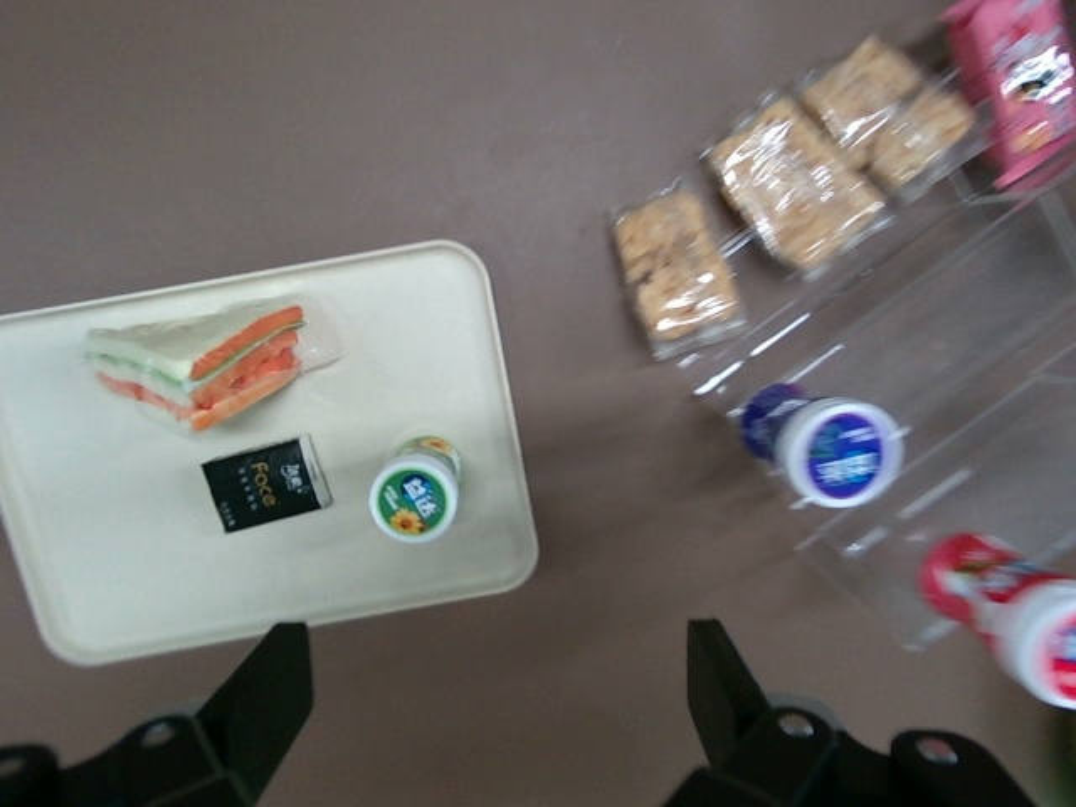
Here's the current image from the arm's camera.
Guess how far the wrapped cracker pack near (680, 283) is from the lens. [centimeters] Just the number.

42.4

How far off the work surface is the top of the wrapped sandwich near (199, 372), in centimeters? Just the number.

10.6

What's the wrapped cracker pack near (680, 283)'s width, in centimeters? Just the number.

6.6

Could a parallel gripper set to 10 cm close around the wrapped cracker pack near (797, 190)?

Yes

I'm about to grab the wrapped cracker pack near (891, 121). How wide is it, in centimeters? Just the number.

7.2

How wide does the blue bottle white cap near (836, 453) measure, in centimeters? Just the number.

6.2

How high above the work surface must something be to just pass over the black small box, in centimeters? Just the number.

3.1

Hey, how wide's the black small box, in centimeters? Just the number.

5.1

